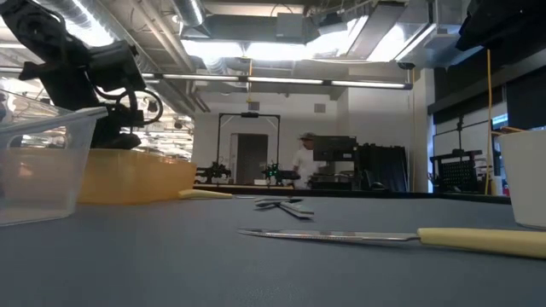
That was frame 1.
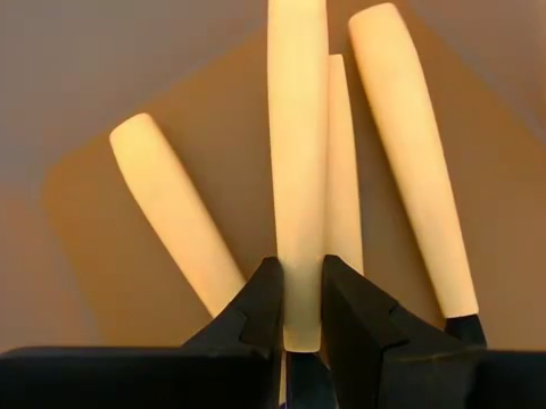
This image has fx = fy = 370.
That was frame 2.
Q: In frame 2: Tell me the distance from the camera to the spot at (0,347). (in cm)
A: That's 13.3 cm.
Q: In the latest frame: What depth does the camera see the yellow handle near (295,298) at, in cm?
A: Estimated at 9.5 cm.
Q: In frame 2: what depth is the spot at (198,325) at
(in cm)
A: Somewhere near 12.5 cm.
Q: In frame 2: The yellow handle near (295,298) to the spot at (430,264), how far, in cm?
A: I'd say 4.8 cm.
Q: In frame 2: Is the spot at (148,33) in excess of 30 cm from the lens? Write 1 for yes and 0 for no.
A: 0
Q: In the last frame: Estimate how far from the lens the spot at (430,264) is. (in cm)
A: 11.4 cm, roughly.
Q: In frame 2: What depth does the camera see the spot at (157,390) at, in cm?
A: 3.6 cm from the camera.
